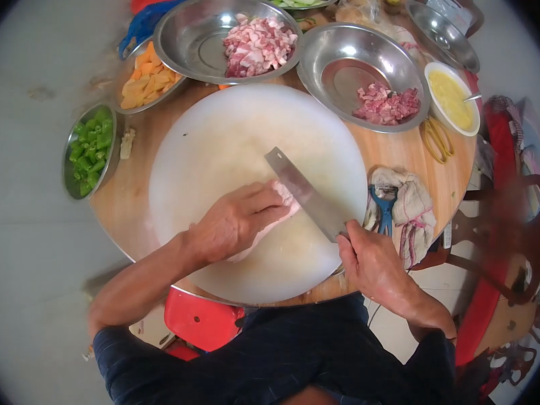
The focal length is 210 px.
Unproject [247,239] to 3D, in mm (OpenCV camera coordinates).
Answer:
(-30, 49, 271)

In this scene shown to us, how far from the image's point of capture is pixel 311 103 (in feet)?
1.19

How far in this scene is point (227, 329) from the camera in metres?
0.67

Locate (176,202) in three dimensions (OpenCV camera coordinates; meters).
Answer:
(-0.181, 0.000, 0.374)

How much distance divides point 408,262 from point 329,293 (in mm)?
183

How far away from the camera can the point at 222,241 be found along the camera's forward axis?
0.27 metres

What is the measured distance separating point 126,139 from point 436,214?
74.5 centimetres

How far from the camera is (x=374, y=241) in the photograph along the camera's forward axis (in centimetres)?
23.6

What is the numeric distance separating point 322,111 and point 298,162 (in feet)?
0.37

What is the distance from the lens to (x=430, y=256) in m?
0.66

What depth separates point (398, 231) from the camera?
363 mm

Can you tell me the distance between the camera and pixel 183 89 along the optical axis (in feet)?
1.43

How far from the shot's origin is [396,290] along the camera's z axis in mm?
222

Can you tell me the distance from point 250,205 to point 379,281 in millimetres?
197

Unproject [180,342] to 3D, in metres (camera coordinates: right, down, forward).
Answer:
(-0.509, 0.810, 0.921)

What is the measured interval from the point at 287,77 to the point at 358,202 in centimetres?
29.9

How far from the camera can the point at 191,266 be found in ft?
0.87

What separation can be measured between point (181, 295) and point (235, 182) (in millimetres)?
562
